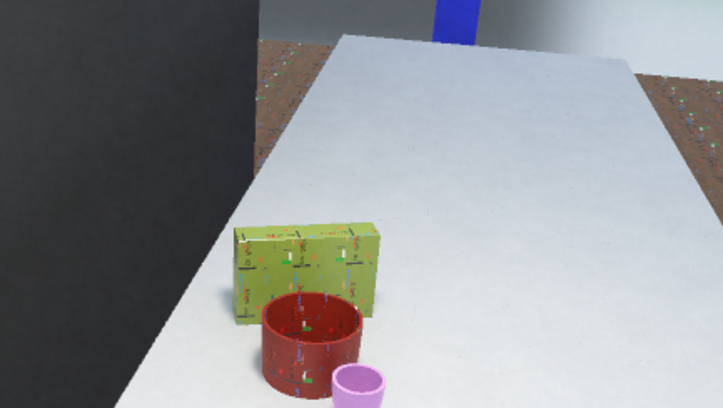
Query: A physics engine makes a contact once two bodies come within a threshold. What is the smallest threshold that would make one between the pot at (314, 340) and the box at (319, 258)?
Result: 5.2 centimetres
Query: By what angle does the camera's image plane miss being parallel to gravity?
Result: 23°
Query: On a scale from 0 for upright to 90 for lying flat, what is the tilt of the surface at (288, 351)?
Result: 2°
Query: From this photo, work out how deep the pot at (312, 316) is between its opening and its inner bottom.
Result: 7.1 centimetres
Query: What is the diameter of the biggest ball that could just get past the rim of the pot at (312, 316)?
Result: 10.8 centimetres
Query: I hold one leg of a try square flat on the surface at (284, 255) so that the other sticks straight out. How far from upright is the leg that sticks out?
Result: 90°
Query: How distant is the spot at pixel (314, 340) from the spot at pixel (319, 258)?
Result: 10.2 centimetres
